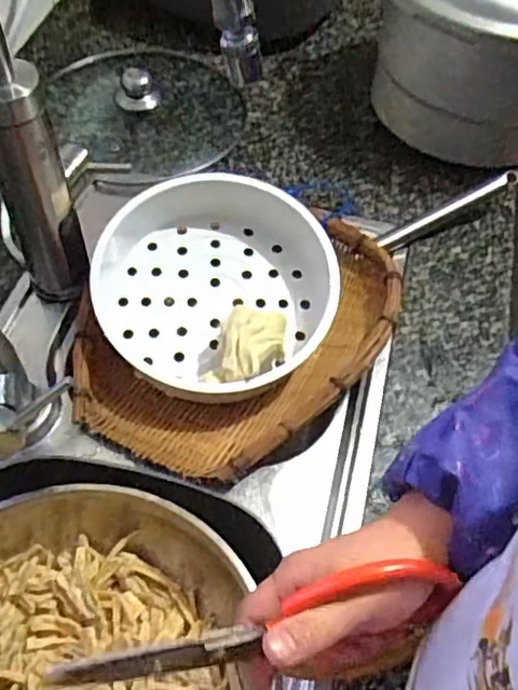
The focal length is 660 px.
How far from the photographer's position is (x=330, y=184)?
2.549 feet

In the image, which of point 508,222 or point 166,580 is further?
point 508,222

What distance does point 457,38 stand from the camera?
0.666 metres

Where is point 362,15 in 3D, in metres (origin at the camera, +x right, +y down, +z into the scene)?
(0.150, -0.478, 0.989)

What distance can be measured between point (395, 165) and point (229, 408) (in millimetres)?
375

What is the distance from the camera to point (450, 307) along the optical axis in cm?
66.9

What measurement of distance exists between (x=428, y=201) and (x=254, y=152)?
0.215 meters

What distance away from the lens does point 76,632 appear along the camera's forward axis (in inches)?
20.94

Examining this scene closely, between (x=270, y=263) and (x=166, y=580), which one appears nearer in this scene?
(x=166, y=580)

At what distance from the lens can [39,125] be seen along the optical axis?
517 millimetres

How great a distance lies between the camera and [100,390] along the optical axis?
61.7cm

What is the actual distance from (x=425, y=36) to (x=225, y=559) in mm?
542

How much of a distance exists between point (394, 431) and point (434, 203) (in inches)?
12.16

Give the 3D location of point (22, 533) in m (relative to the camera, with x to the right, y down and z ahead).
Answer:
(-0.212, 0.169, 0.581)

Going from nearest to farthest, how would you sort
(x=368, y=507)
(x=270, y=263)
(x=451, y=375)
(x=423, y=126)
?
(x=368, y=507)
(x=451, y=375)
(x=270, y=263)
(x=423, y=126)

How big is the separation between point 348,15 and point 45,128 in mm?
636

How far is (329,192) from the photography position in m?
0.768

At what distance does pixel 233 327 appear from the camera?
60.0 centimetres

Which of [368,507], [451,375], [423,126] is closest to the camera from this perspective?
[368,507]

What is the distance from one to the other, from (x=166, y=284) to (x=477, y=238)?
340 millimetres

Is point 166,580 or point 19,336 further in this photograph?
point 19,336

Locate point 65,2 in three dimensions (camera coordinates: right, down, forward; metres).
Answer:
(-0.259, -0.455, 0.896)

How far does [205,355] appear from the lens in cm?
63.8
